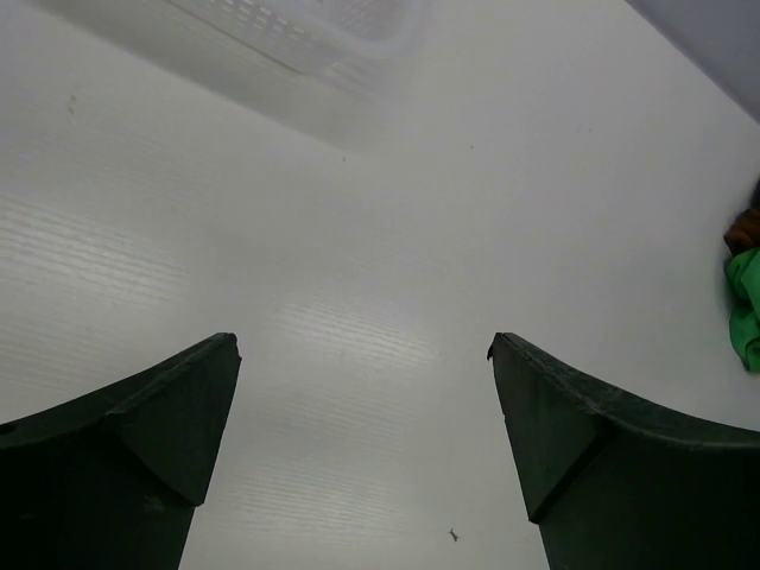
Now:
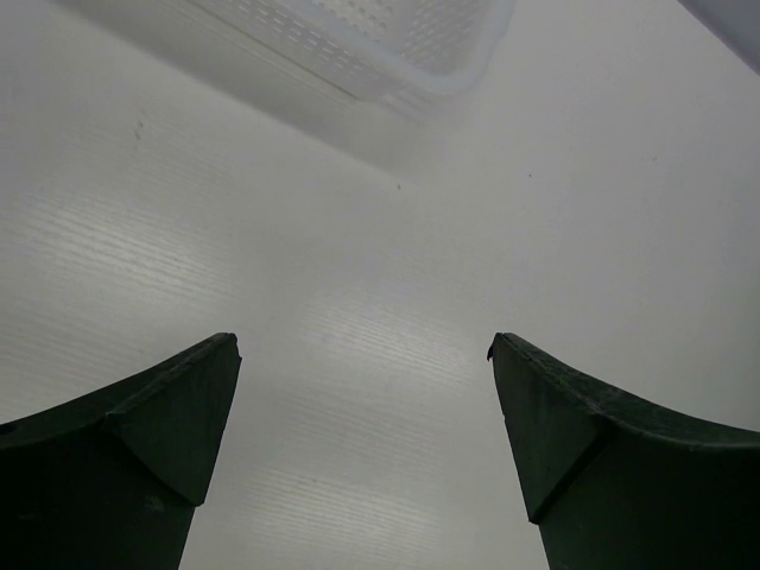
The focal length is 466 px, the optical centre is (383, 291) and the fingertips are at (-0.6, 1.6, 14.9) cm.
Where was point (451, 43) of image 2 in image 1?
[385, 7]
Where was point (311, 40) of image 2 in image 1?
[244, 9]
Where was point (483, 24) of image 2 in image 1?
out of view
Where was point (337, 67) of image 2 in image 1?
[274, 38]
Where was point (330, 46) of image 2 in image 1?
[264, 15]
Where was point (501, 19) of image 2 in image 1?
out of view
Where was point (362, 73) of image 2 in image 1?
[301, 43]
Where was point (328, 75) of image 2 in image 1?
[266, 48]
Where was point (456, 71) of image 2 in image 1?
[393, 36]
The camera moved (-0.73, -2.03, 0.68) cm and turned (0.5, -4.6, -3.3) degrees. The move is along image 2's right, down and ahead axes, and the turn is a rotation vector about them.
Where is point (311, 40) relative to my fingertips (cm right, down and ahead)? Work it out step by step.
In image 1: (244, 9)
Lens distortion: small
Without the rotation = (244, 9) rotated by (-0.5, 4.6, 3.3) degrees = (300, 13)
Parallax in y = 13 − 40 = -27 px
Pixels from centre = 13 − 291 = -278 px
Depth = (focal length × move down − pixels from centre × move ahead) ÷ parallax = (466 × (-2.03) − (-278) × 0.68) ÷ (-27) = (-945.98 − (-189.04)) ÷ (-27) = -756.94 ÷ (-27) = 28.0 cm
Right of the camera = (x − centre x) × depth ÷ focal length = (311 − 383) × 28.0 ÷ 466 = -4.3 cm
Down from the camera = (y − centre y) × depth ÷ focal length = (40 − 291) × 28.0 ÷ 466 = -15.1 cm
From the fingertips = (right, down, depth) − fingertips = (-4.3, -15.1, 28.0) − (-0.6, 1.6, 14.9) = (-3.7, -16.7, 13.1) cm
Between the fingers? no
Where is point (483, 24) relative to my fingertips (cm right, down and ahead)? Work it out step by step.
In image 1: out of view, so can't triangulate
Estimated depth ≈ 27.7 cm
Right of the camera ≈ 6.1 cm
Down from the camera ≈ -16.1 cm
From the fingertips = (right, down, depth) − fingertips = (6.1, -16.1, 27.7) − (-0.6, 1.6, 14.9) = (6.7, -17.7, 12.8) cm
Between the fingers? no
